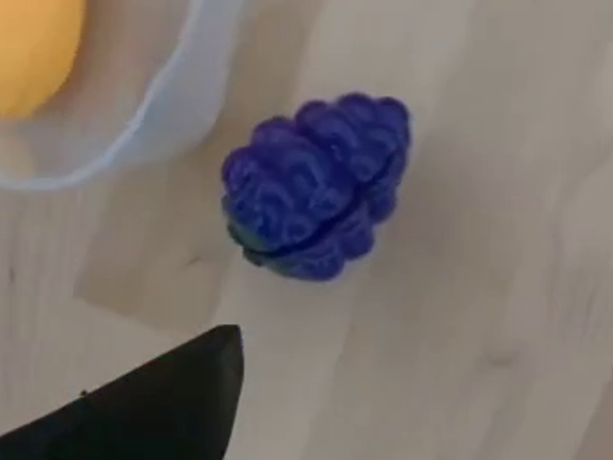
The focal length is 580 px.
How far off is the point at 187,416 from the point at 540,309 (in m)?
0.155

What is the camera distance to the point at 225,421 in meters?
0.098

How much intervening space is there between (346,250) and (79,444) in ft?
0.387

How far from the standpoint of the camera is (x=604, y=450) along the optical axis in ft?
0.664

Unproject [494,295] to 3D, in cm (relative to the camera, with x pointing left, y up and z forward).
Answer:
(-6.8, -2.3, 20.2)

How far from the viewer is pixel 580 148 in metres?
0.194

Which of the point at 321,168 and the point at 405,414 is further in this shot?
the point at 405,414

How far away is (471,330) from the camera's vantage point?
0.203m

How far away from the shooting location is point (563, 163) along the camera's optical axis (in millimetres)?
195

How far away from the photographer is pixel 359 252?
17.8 centimetres

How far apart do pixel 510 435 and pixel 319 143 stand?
0.428 feet

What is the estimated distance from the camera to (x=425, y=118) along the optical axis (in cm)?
19.9

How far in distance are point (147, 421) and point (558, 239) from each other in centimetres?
16.7

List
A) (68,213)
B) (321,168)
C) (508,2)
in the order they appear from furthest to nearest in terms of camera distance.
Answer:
(68,213)
(508,2)
(321,168)

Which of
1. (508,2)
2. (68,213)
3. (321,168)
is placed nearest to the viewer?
(321,168)

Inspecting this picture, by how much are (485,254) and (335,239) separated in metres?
0.064

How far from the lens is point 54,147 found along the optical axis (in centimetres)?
21.1

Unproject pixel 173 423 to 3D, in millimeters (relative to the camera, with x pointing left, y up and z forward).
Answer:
(18, -26, 80)

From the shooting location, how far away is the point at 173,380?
80 millimetres

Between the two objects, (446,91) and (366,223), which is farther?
(446,91)

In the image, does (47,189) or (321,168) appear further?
(47,189)

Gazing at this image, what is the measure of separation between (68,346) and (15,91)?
0.291 ft

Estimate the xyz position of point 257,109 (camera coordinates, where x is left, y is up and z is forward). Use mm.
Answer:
(16, 41, 204)
